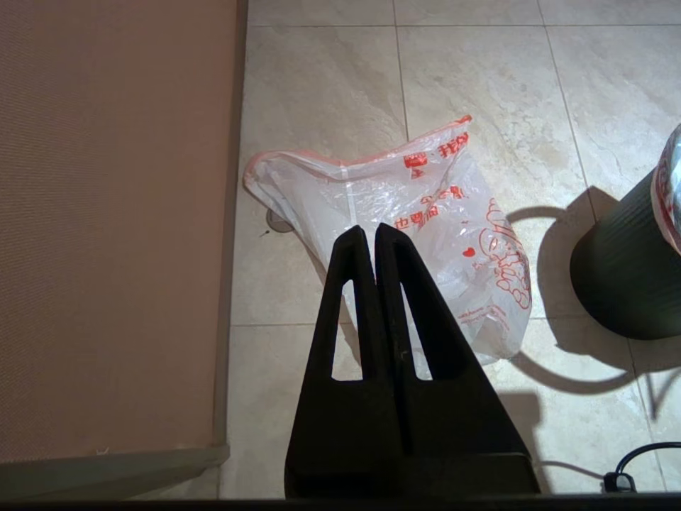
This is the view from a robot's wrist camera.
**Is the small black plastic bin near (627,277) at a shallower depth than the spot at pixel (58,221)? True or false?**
False

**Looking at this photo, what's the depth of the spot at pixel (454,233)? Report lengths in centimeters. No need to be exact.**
The depth is 65 cm.

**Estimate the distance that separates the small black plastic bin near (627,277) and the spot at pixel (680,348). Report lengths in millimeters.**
Straight line: 214 mm.

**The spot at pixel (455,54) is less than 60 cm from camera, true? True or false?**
False

